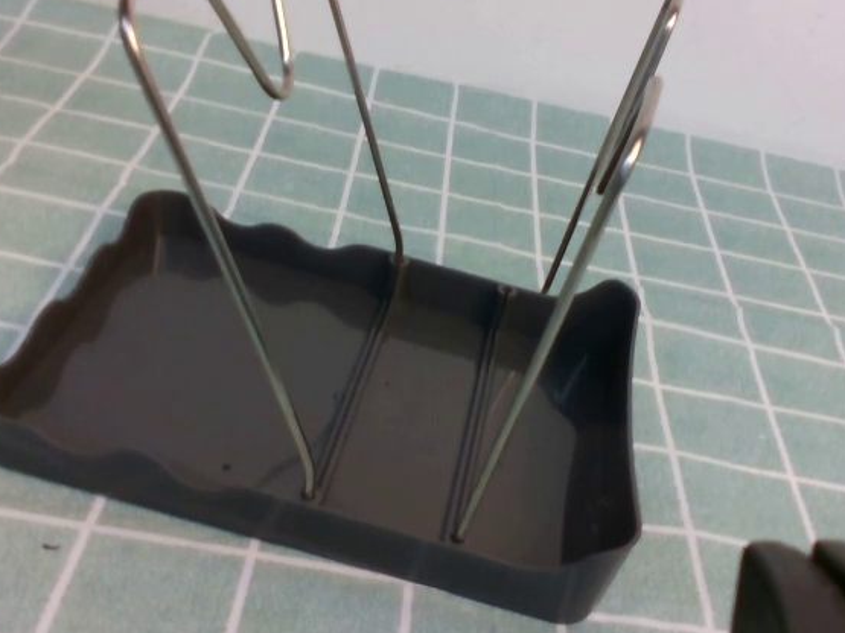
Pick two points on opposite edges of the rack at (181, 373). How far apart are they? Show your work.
True size ~ 22.2 cm
Edges: (91, 258), (636, 303)
Size in the image = sqrt((636 - 91)**2 + (303 - 258)**2) = 547 px
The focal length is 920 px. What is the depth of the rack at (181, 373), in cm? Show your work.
Depth = focal length * true size / size in the image = 920 * 22.2 / 547 = 37.3 cm
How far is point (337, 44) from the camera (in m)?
0.60
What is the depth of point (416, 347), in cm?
40.1
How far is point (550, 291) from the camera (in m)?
0.46
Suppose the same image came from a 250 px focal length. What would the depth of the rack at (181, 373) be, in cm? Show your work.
Depth = focal length * true size / size in the image = 250 * 22.2 / 547 = 10.1 cm
